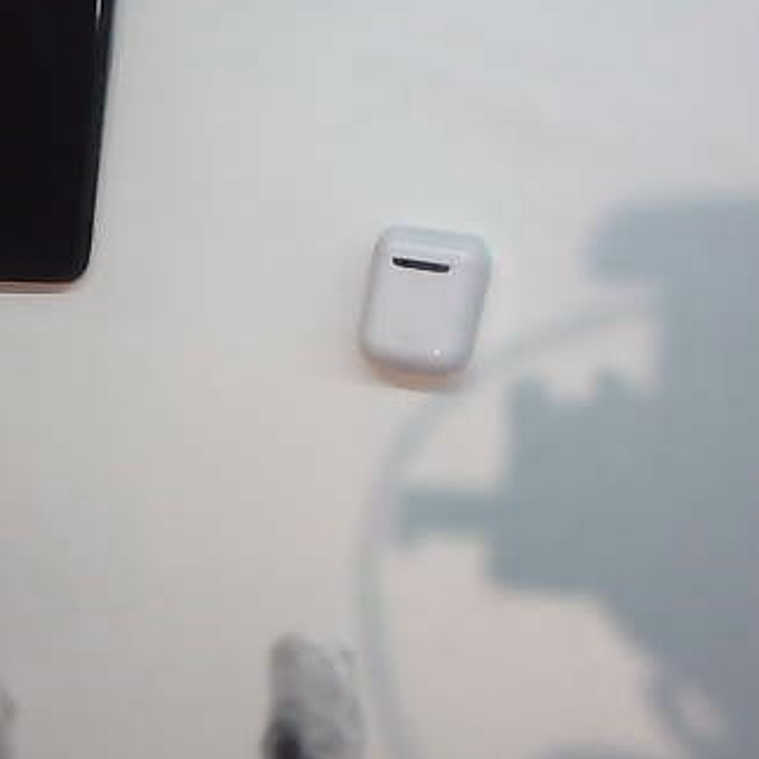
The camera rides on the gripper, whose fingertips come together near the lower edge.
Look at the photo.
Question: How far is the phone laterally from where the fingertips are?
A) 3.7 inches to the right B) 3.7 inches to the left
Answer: B

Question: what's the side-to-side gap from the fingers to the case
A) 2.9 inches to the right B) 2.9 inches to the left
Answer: A

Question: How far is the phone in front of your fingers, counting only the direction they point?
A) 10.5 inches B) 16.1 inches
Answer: B

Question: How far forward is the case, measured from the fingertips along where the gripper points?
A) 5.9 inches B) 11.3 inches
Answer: B

